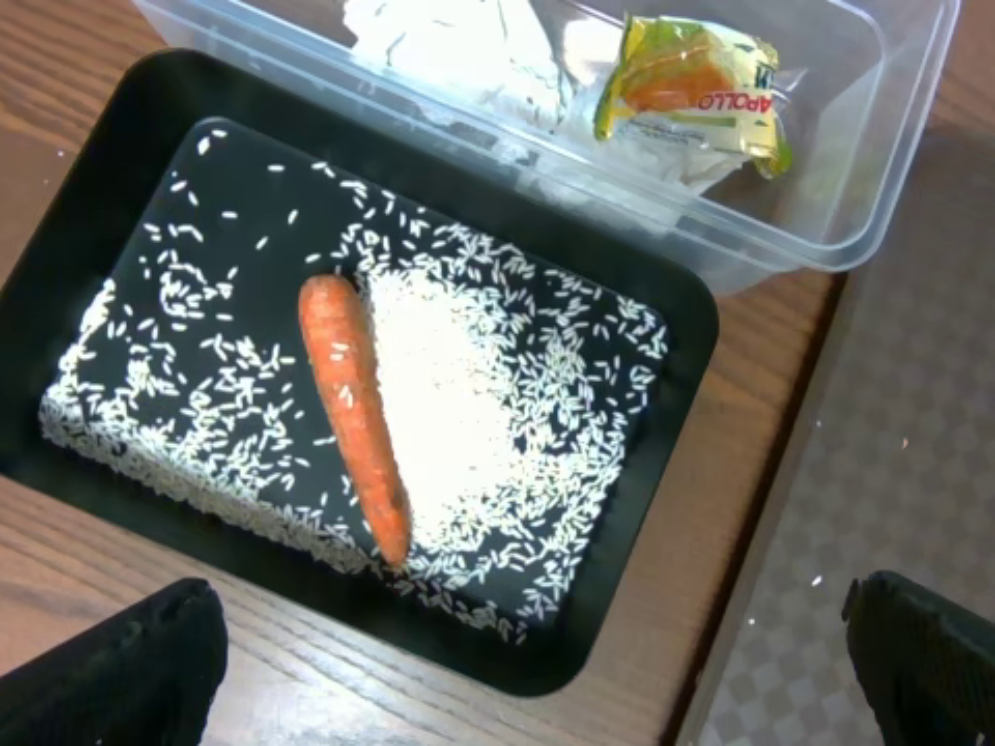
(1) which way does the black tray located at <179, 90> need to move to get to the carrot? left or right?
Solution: Right.
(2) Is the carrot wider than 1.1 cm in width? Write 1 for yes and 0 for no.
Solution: 1
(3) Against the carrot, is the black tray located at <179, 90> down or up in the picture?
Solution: Up.
